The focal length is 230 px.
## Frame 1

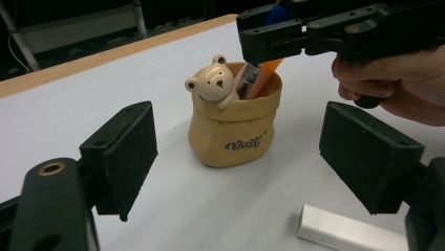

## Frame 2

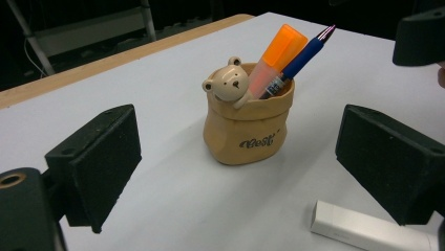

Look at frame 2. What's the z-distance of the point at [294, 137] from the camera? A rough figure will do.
Estimated at 26 cm.
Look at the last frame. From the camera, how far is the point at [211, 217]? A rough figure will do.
The camera is 19 cm from the point at [211, 217].
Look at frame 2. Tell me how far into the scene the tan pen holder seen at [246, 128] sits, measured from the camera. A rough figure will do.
It's 20 cm away.
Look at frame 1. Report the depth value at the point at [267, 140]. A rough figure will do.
Around 22 cm.
